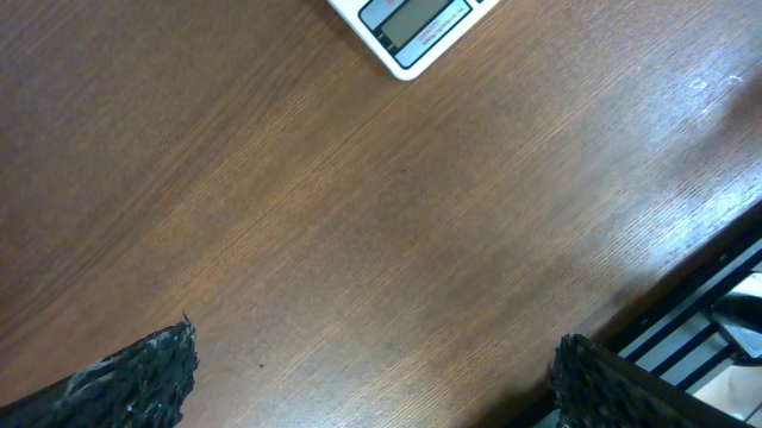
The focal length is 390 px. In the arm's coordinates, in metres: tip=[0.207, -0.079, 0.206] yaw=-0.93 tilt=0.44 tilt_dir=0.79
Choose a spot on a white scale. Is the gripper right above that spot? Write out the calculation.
White scale: pixel (408, 29)
Going straight down, the gripper lands at: (398, 249)
Gap right in the image ≈ 0.006 m
Gap up in the image ≈ 0.167 m
Image right, in the arm's axes = (cos(yaw), sin(yaw)) = (cos(-0.93), sin(-0.93)) = (0.598, -0.802)
Image up, in the arm's axes = (-sin(yaw), cos(yaw)) = (0.802, 0.598)
Move = gap right · image right + gap up · image up = 0.006 · (0.598, -0.802) + 0.167 · (0.802, 0.598) = (0.138, 0.095) m
New position = tip + move = (0.207, -0.079) + (0.138, 0.095) = (0.345, 0.016) m
Distance to move = √(0.138² + 0.095²) = 0.168 m
Lined up (within 0.02 m)? 0.168 ≥ 0.02, so no
